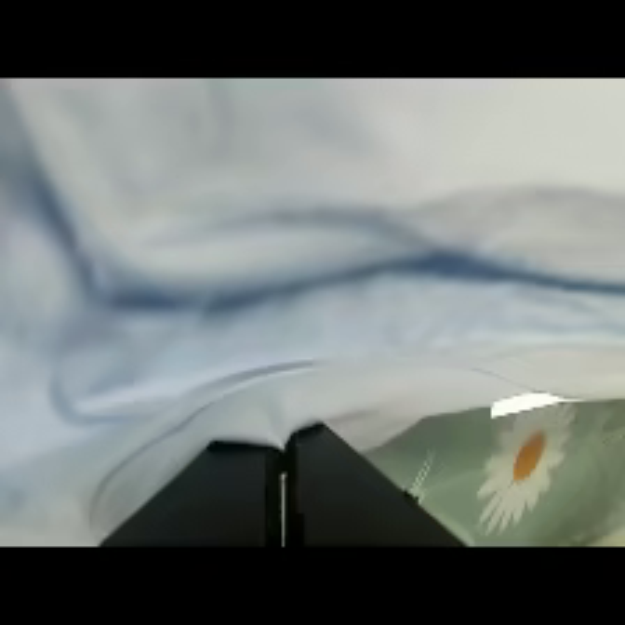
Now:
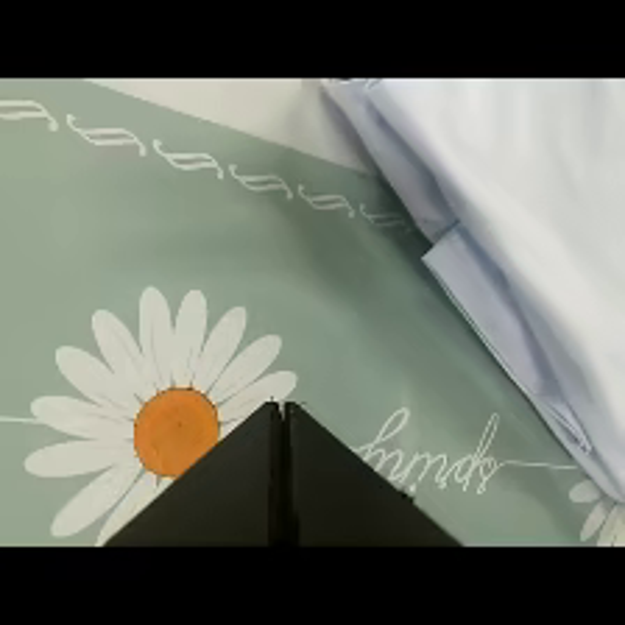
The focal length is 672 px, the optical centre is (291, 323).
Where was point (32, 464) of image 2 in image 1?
out of view
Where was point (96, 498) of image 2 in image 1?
out of view
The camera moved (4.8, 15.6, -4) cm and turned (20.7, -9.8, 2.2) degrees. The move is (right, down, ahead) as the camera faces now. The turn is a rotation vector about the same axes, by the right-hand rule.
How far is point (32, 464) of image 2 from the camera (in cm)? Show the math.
In image 1: out of view, so can't triangulate
Depth ≈ 25.2 cm
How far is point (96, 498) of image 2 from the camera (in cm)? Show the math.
In image 1: out of view, so can't triangulate
Depth ≈ 26.4 cm
